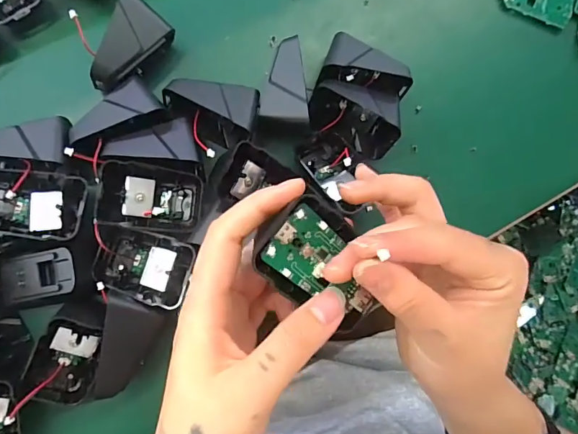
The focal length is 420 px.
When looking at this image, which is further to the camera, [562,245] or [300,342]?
[562,245]

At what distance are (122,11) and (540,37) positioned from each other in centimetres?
35.3

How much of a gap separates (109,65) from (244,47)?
105mm

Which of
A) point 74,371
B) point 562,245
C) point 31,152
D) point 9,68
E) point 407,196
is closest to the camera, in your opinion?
point 407,196

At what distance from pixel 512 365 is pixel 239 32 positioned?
2.000ft

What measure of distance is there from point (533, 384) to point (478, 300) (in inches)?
21.83

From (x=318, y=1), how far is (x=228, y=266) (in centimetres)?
25.7

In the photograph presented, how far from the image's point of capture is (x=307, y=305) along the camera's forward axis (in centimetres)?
19.6

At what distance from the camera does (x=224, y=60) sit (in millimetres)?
327

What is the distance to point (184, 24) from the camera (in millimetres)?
332

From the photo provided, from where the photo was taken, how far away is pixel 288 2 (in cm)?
34.2

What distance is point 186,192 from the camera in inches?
12.41

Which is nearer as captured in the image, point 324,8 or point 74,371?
point 74,371

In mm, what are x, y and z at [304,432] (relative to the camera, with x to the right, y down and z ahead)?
(11, 164, 328)

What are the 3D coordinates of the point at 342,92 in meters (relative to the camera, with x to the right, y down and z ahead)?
(0.038, -0.090, 0.305)

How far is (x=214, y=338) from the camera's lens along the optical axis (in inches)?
7.51

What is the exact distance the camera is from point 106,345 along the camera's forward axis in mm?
268

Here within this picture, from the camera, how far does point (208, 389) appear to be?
7.12 inches

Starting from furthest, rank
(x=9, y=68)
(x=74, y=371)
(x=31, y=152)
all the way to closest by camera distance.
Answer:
(x=9, y=68)
(x=74, y=371)
(x=31, y=152)

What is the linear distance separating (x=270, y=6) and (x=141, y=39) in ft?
0.37

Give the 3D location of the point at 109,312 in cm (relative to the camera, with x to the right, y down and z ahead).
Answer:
(-11.5, 6.0, 26.7)

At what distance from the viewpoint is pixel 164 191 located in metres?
0.31

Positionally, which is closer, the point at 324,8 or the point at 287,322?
the point at 287,322
